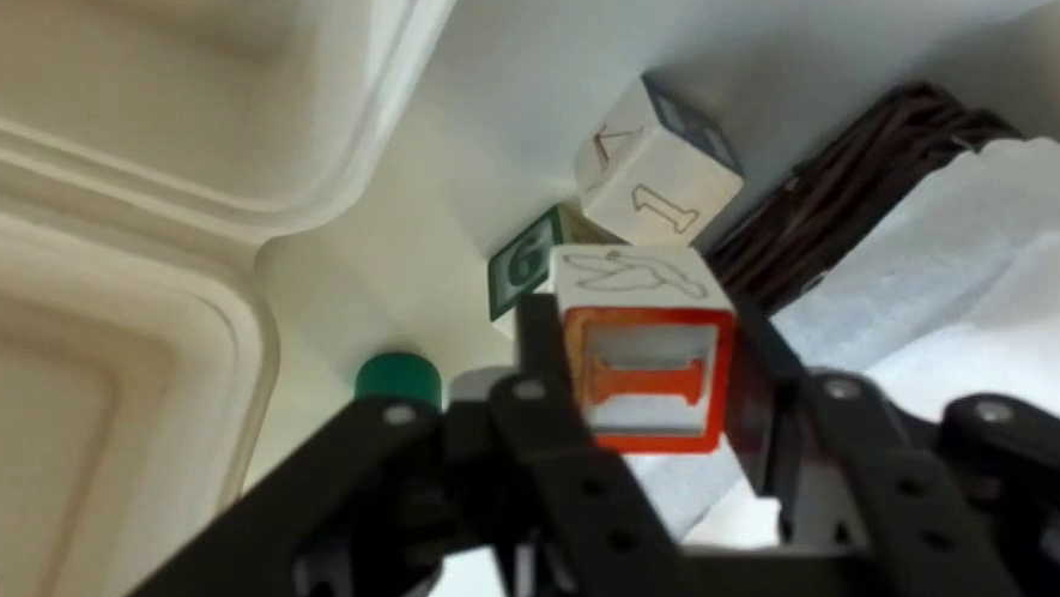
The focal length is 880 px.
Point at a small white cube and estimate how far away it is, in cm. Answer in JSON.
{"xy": [650, 379], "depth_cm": 15.6}
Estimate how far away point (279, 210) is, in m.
0.201
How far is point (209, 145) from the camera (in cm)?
20.5
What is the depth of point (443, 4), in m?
0.171
